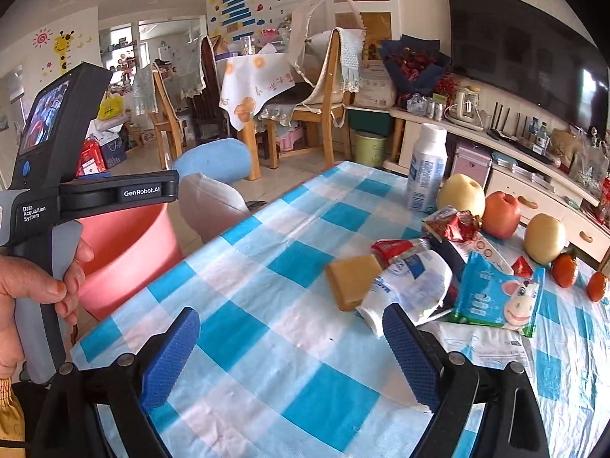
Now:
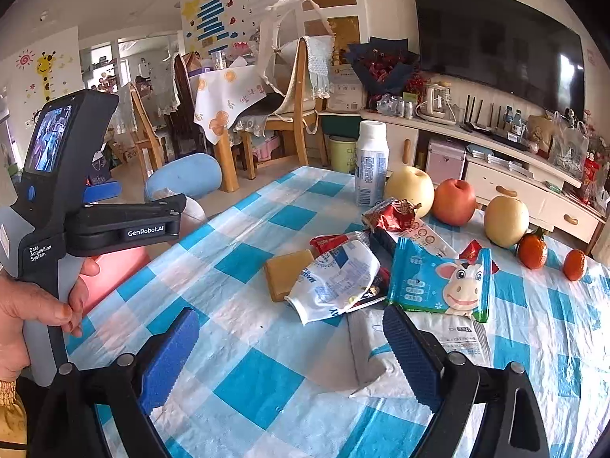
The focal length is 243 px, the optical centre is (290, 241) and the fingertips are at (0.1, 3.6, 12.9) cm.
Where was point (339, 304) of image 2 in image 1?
[414, 316]
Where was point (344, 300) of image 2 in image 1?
[419, 312]
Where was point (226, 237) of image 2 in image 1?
[276, 233]
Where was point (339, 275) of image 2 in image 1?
[414, 286]
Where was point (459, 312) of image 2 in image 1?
[513, 327]
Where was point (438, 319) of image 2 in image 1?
[496, 333]
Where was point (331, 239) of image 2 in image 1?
[394, 244]
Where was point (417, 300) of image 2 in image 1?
[481, 314]
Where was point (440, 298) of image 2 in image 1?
[501, 313]
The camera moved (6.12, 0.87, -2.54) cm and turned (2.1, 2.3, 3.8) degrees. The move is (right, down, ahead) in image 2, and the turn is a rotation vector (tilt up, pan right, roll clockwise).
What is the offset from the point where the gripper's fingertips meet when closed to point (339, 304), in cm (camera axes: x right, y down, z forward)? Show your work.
In image 1: (414, 316)
Lens distortion: too large to triangulate
Depth by eye ≈ 21.3 cm
Right of the camera ≈ 4.5 cm
Down from the camera ≈ 5.7 cm
From the fingertips = (right, down, depth) − fingertips = (4.5, 5.7, 21.3) − (0.1, 3.6, 12.9) = (4.4, 2.1, 8.4) cm
Would the fingertips close on that exact spot? no
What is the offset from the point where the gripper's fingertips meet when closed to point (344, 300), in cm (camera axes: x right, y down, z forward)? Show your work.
In image 1: (419, 312)
Lens distortion: too large to triangulate
Depth by eye ≈ 21.4 cm
Right of the camera ≈ 5.0 cm
Down from the camera ≈ 5.3 cm
From the fingertips = (right, down, depth) − fingertips = (5.0, 5.3, 21.4) − (0.1, 3.6, 12.9) = (4.9, 1.7, 8.5) cm
Would the fingertips close on that exact spot? no
